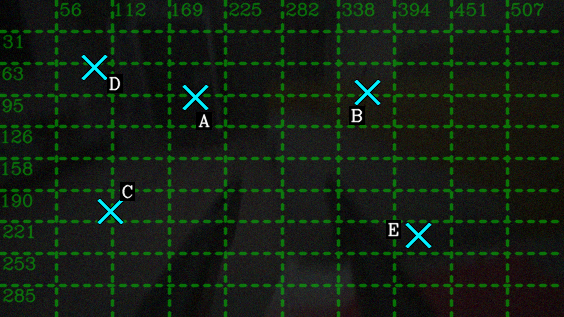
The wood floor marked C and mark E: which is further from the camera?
the wood floor marked C
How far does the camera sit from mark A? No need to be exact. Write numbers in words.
two hundred twenty-three centimetres
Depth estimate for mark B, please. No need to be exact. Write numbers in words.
one hundred forty-eight centimetres
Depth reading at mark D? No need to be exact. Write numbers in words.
two hundred forty-two centimetres
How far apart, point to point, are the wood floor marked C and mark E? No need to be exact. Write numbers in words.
one hundred forty-six centimetres
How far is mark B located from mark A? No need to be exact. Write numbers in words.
one hundred sixty-eight centimetres
